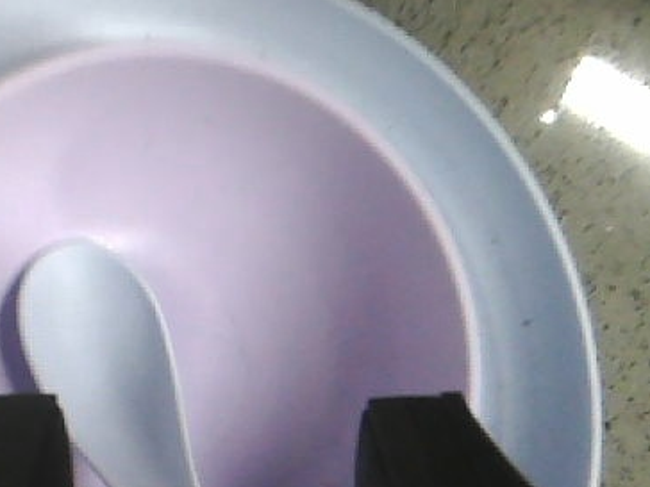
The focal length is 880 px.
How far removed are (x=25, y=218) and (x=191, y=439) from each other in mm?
71

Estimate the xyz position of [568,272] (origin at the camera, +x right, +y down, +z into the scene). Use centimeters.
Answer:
(6.5, 0.8, 25.2)

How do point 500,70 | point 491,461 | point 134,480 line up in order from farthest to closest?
point 500,70 > point 134,480 > point 491,461

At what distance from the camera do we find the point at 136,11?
9.40 inches

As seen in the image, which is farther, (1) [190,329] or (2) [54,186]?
(1) [190,329]

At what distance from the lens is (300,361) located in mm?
224

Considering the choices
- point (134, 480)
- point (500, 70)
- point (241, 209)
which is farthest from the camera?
point (500, 70)

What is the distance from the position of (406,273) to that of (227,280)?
0.055m

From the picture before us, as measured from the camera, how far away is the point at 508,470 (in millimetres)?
93

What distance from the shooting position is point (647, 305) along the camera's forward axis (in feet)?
0.965

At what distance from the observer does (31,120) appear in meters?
0.199

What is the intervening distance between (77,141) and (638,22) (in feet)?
0.678

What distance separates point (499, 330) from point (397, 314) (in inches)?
2.26

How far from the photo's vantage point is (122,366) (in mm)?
206

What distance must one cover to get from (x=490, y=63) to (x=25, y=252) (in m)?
0.165

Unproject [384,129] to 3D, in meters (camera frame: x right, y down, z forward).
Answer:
(0.017, -0.033, 0.257)

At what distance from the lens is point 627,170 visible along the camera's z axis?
0.304 meters

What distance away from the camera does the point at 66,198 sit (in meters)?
0.218

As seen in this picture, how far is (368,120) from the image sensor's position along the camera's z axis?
0.257 m

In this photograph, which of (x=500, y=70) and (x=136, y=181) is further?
(x=500, y=70)

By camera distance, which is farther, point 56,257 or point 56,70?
point 56,257

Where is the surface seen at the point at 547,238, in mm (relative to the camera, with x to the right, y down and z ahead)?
(60, -2, 253)
